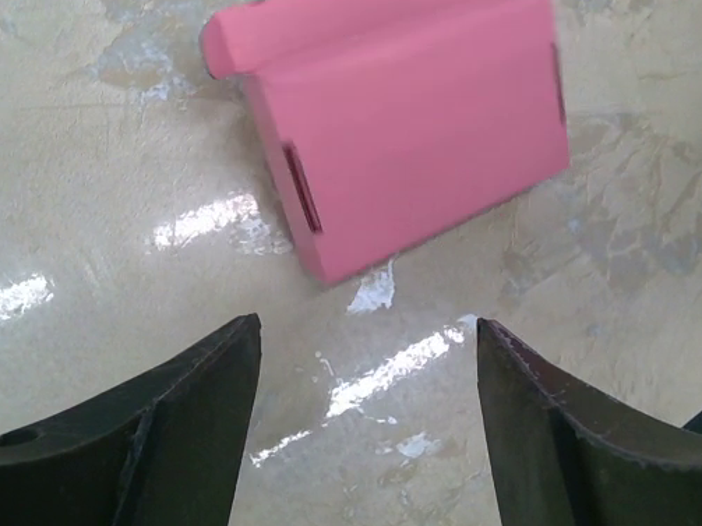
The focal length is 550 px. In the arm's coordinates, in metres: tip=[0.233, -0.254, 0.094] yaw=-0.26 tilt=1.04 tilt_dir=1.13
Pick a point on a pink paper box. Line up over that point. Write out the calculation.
Pink paper box: at (402, 88)
Where the gripper would land: (313, 331)
Offset right in the picture ≈ 0.023 m
Offset up in the picture ≈ 0.089 m
Picture right, in the arm's axes = (cos(yaw), sin(yaw)) = (cos(-0.26), sin(-0.26)) = (0.966, -0.257)
Picture up, in the arm's axes = (-sin(yaw), cos(yaw)) = (0.257, 0.966)
Move = offset right × picture right + offset up × picture up = 0.023 × (0.966, -0.257) + 0.089 × (0.257, 0.966) = (0.045, 0.080) m
New position = tip + move = (0.233, -0.254) + (0.045, 0.080) = (0.278, -0.174) m
Distance to move = √(0.045² + 0.080²) = 0.092 m
Lined up to begin with (within 0.02 m)? 0.092 ≥ 0.02, so no
